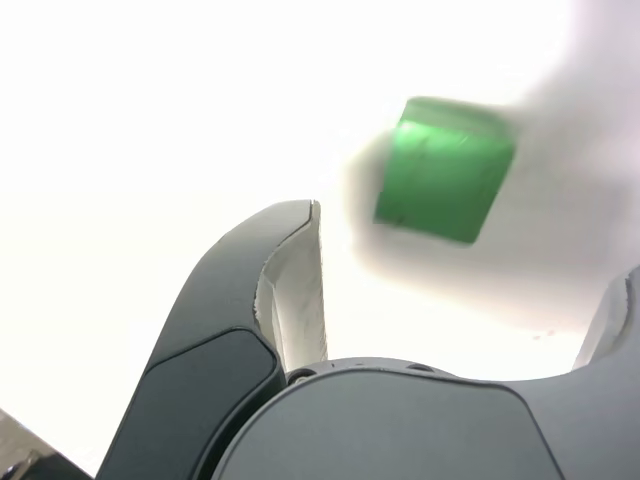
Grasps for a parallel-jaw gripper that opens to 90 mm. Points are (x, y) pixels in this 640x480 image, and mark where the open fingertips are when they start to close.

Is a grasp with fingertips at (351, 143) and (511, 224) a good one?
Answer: Yes

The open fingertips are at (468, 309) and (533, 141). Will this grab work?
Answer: No

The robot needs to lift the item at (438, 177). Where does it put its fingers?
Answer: [[364, 150], [522, 184]]

